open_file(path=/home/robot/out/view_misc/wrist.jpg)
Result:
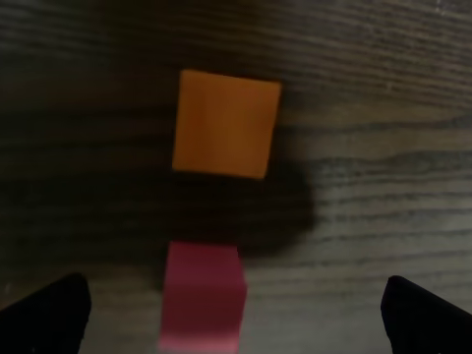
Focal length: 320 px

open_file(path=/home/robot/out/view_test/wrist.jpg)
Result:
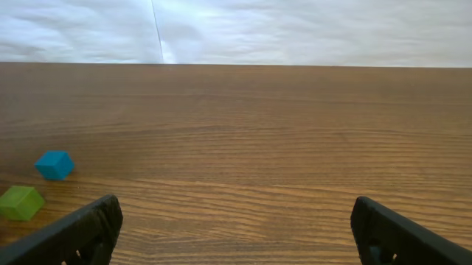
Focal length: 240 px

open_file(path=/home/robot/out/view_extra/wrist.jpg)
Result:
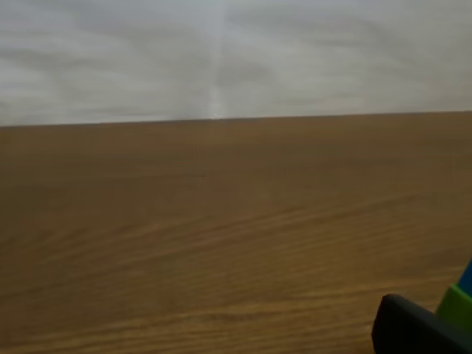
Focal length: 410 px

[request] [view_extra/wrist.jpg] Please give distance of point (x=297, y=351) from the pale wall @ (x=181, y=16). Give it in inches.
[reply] 18.2
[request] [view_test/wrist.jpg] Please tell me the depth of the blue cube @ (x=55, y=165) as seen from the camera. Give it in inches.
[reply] 11.8
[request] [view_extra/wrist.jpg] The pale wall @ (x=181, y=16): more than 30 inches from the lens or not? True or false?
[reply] False
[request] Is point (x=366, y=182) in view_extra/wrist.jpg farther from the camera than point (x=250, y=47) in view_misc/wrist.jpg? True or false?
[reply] True
